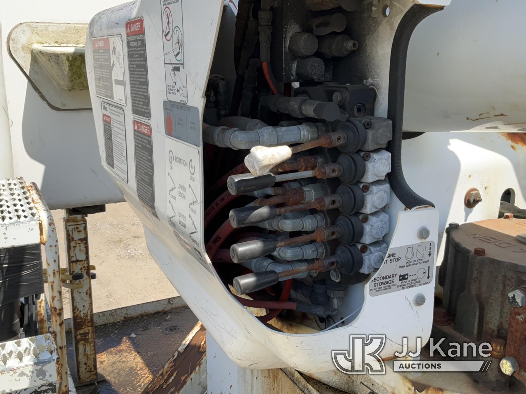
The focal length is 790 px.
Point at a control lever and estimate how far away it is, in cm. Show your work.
Pixel: (324, 171)
Endpoints: (227, 186), (364, 165)
Span in the image = sqrt((364 - 227)^2 + (186 - 165)^2) = 139 px
Actual span: about 20.7 cm
Depth = focal length * actual span / span in the image = 790 * 20.7 / 139 = 117.6 cm
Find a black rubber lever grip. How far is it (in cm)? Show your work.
Pixel: (251, 215)
Endpoints: (229, 219), (276, 210)
Span in the image = sqrt((276 - 229)^2 + (219 - 210)^2) = 48 px
Actual span: about 7.0 cm
Depth = focal length * actual span / span in the image = 790 * 7.0 / 48 = 115.2 cm
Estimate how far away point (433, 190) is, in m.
1.549
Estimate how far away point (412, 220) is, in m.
1.156
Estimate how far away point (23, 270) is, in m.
1.615
